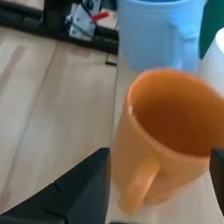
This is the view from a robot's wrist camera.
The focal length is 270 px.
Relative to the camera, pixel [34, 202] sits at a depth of 65 mm.
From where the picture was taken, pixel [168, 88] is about 227 mm away.
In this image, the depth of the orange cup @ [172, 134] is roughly 245 mm.
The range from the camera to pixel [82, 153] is 433 mm.
